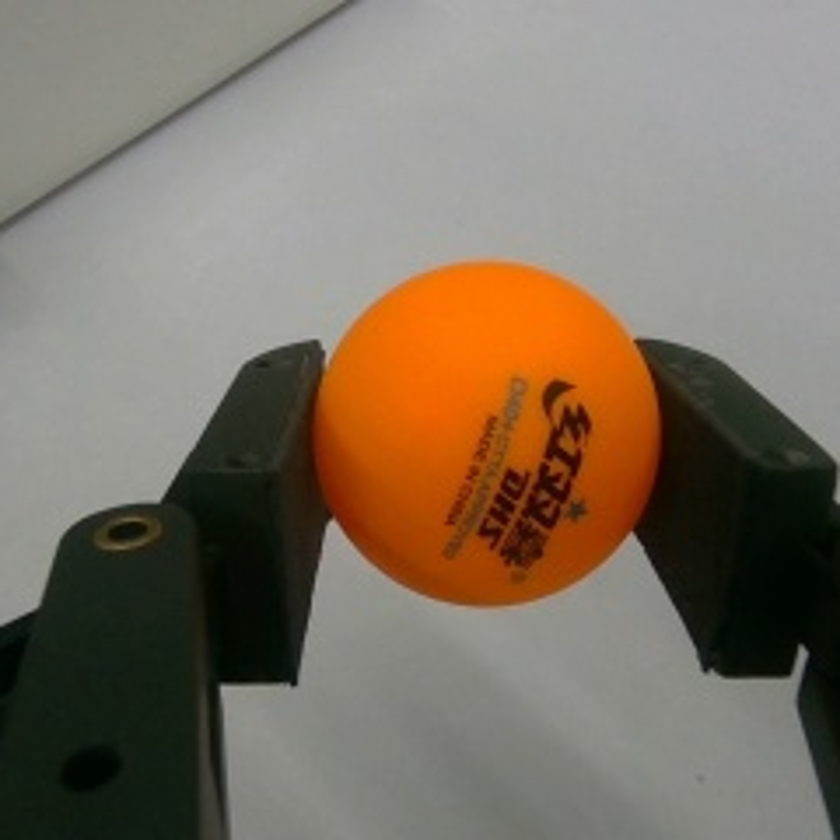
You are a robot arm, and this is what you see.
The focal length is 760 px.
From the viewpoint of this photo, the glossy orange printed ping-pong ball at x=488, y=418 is 8.2 cm away.
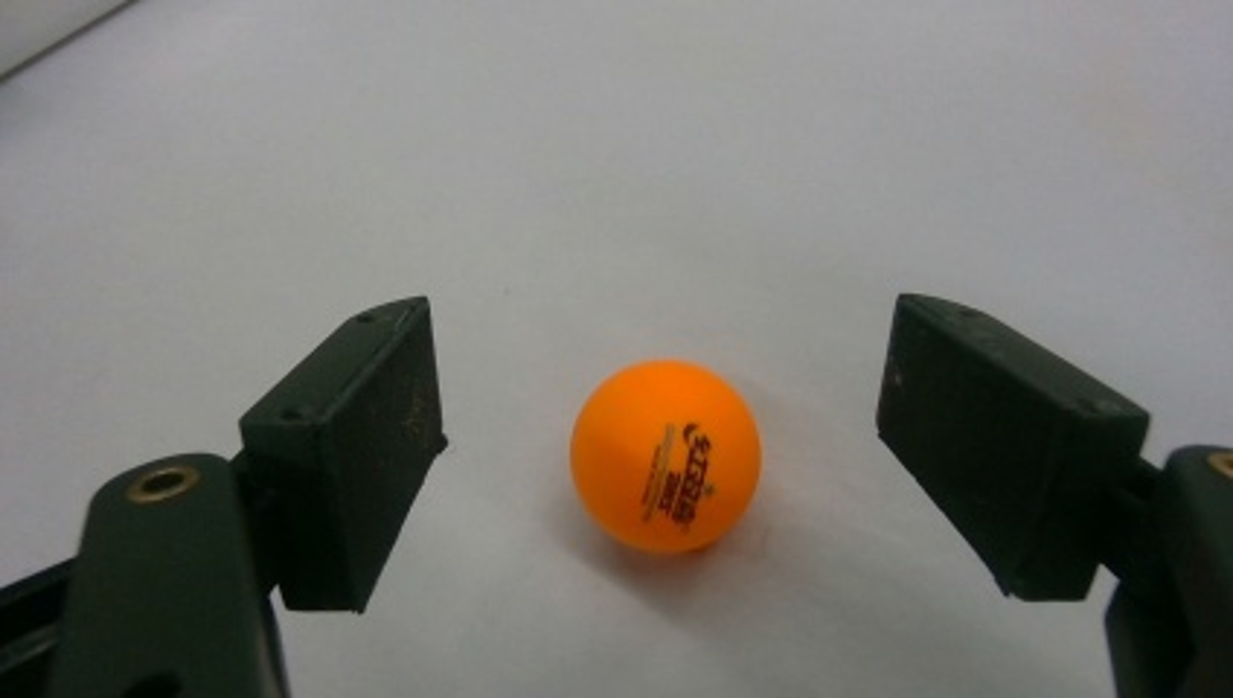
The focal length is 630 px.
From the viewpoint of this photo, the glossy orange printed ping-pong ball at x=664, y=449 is 11.6 cm away.
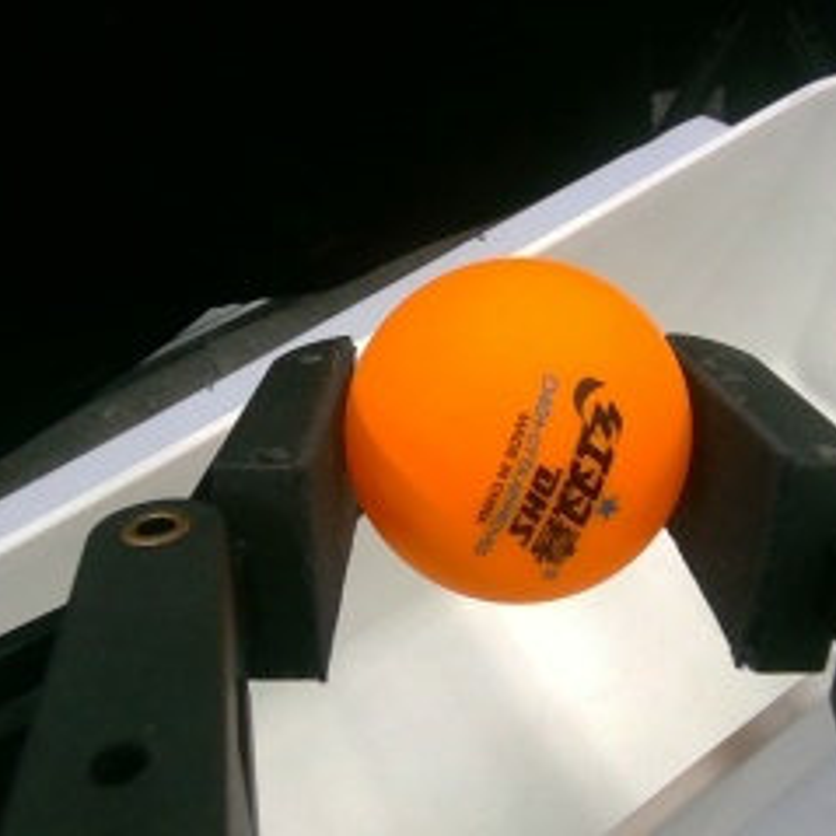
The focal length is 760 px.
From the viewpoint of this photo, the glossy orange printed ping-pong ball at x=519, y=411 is 8.2 cm away.
